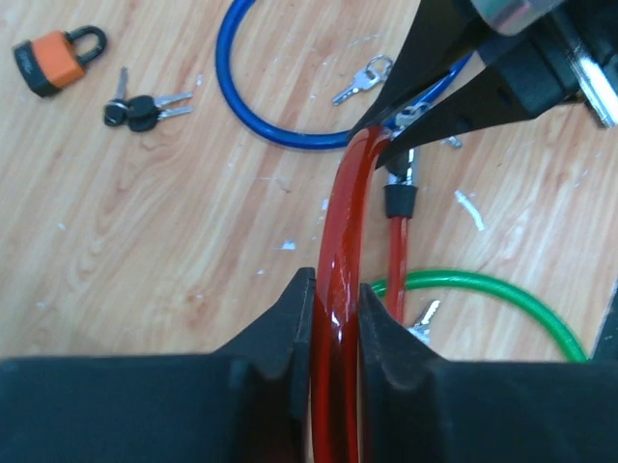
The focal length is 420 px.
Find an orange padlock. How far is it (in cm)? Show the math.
Pixel: (52, 65)
Edge pixels: (23, 75), (105, 34)
Apparent size = sqrt((105 - 23)^2 + (75 - 34)^2) = 92 px
Actual size: about 7.3 cm
Distance from the camera = focal length * actual size / apparent size = 420 * 7.3 / 92 = 33.3 cm
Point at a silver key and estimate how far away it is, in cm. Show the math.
Pixel: (370, 76)
Edge pixels: (338, 104), (390, 58)
Apparent size = sqrt((390 - 338)^2 + (104 - 58)^2) = 69 px
Actual size: about 5.5 cm
Distance from the camera = focal length * actual size / apparent size = 420 * 5.5 / 69 = 33.5 cm
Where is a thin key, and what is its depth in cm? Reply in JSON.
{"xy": [146, 106], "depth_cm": 33.5}
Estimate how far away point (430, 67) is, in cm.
16.0
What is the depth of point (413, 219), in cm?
30.7
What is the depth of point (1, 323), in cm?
33.3
